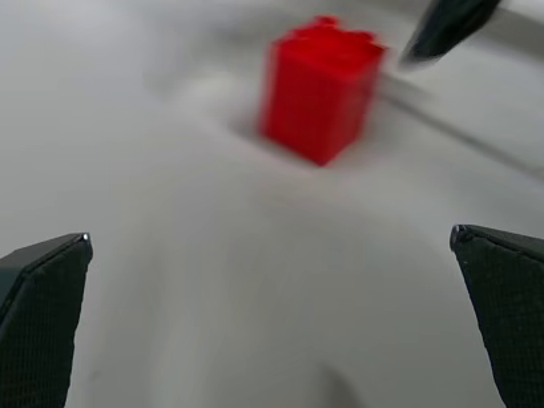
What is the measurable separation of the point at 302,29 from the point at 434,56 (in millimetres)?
48

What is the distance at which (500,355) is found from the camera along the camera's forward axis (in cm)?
8.7

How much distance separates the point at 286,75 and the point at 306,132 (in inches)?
0.87

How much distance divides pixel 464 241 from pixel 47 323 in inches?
3.04

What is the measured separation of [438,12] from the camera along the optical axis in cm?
16.6

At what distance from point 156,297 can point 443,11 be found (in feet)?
0.398

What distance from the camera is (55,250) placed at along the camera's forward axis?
3.33 inches

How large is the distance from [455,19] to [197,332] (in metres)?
0.120

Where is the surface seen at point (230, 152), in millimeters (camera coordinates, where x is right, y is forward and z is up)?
(-16, 199, 20)

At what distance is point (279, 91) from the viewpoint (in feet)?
0.627

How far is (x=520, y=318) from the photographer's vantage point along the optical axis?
82 mm

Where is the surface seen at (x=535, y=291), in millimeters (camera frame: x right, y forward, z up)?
(38, 79, -13)

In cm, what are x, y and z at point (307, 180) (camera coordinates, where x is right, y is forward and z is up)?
(1.3, 19.3, 0.9)

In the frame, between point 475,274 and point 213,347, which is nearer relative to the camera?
point 475,274

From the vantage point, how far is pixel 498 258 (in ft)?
0.297

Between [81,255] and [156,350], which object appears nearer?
[81,255]

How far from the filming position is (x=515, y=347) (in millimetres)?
83

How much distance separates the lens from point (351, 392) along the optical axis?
0.431 feet

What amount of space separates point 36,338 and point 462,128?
0.200 meters

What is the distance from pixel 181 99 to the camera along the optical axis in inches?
8.63
